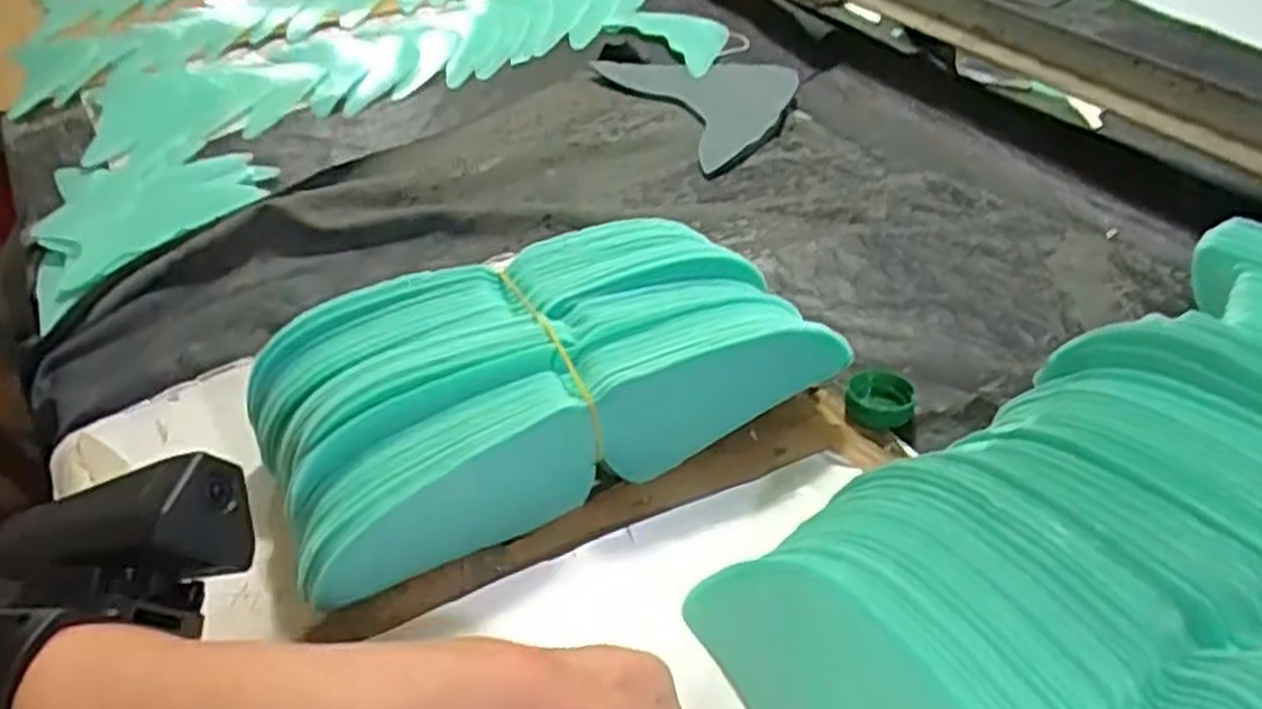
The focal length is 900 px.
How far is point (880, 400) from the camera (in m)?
0.420
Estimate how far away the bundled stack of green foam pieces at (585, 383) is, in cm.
40.4
